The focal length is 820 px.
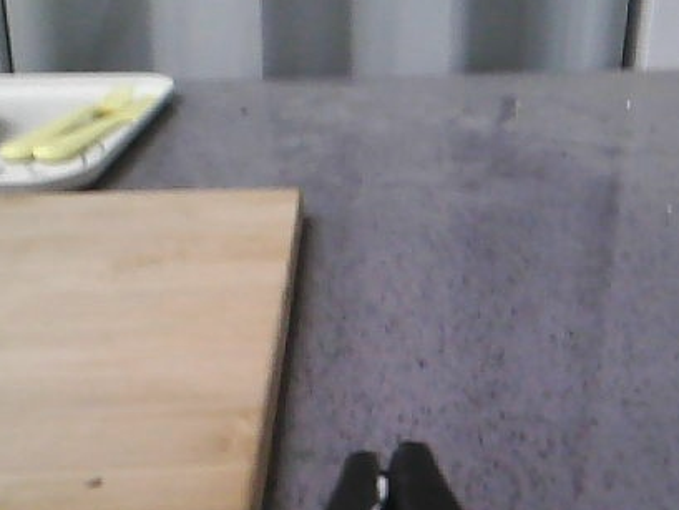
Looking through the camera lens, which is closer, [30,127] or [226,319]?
[226,319]

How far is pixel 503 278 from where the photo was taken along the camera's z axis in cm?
35.5

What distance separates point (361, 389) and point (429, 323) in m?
0.054

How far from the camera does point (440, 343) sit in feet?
1.003

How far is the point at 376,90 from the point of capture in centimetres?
69.2

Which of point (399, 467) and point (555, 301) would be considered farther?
point (555, 301)

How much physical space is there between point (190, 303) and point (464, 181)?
220 millimetres

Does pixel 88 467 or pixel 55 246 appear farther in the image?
pixel 55 246

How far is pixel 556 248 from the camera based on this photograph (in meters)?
0.383

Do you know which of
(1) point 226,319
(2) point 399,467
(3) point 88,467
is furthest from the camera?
(1) point 226,319

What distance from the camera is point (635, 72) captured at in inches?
28.69

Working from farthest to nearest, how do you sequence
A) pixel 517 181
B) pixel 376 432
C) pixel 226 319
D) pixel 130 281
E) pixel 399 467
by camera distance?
pixel 517 181 → pixel 130 281 → pixel 226 319 → pixel 376 432 → pixel 399 467

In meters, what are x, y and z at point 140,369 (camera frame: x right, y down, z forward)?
(-0.064, 0.037, 0.265)

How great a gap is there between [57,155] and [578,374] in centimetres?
36.2

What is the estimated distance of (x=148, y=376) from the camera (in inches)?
10.26

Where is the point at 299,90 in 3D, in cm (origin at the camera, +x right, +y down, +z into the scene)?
(-3.3, -13.8, 69.8)

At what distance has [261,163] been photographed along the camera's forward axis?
515mm

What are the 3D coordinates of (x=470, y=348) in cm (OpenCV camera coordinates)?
(4.9, 3.5, 30.1)

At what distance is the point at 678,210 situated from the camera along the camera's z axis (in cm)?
42.2

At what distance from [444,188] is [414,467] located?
0.369m

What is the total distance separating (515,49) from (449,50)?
6.1 cm

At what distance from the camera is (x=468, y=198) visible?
44.8 cm

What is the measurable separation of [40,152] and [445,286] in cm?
29.8
